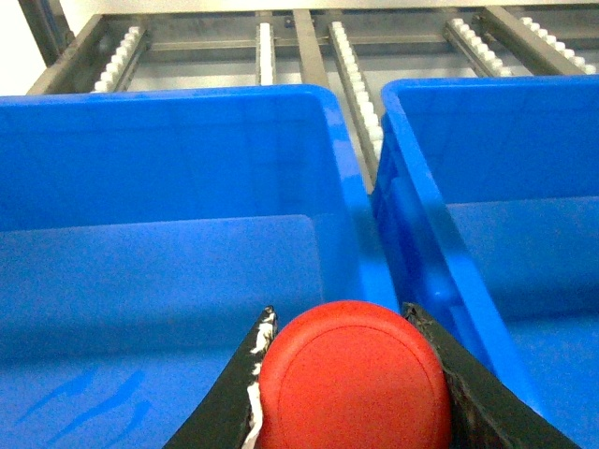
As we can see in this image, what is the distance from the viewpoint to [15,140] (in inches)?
13.05

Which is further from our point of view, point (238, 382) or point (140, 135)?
point (140, 135)

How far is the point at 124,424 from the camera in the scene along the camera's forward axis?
0.299 meters

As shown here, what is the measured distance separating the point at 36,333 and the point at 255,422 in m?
0.379

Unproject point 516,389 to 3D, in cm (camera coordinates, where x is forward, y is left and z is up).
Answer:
(16.4, -9.1, -6.7)

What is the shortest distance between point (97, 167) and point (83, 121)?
0.168 feet

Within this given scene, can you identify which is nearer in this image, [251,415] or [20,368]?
[251,415]

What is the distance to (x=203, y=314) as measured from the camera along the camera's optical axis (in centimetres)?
36.4

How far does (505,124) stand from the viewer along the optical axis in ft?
1.215

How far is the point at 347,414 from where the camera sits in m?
0.065

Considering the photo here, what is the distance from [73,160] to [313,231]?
0.803 ft

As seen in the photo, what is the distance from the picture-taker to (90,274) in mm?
389

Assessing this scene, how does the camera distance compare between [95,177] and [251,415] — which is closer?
[251,415]

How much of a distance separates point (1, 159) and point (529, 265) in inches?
21.02

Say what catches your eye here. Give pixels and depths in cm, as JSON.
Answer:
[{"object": "red button", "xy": [351, 379], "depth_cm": 6.8}]

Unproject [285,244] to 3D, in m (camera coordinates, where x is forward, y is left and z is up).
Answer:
(0.411, 0.024, -0.009)

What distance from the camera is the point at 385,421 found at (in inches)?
2.56

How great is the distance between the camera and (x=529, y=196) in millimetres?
459
